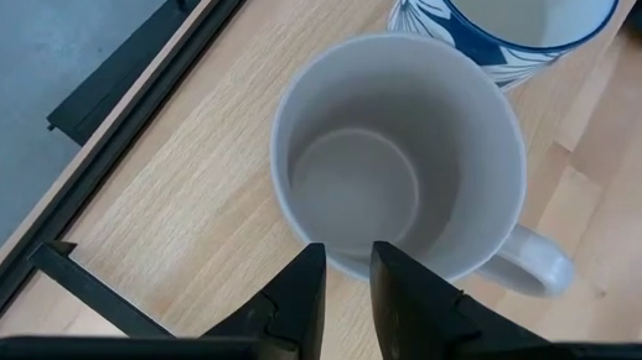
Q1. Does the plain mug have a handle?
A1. Yes, the plain mug has a handle.

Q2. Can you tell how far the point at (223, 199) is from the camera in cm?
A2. 23.2 centimeters, roughly.

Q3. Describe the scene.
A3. A plain, pale mug stands on a light wooden surface, seen from above, with a blue-and-white patterned cup beside it. Black gripper fingers reach in from the bottom edge, and a dark strip runs along the left, with a grey-blue area beyond it.

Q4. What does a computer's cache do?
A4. A cache keeps frequently used data close at hand so the computer can get to it faster.

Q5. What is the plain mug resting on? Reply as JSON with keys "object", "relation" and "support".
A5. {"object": "plain mug", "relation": "on", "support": "wooden surface"}

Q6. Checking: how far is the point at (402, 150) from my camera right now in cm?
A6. Approximately 24.1 centimeters.

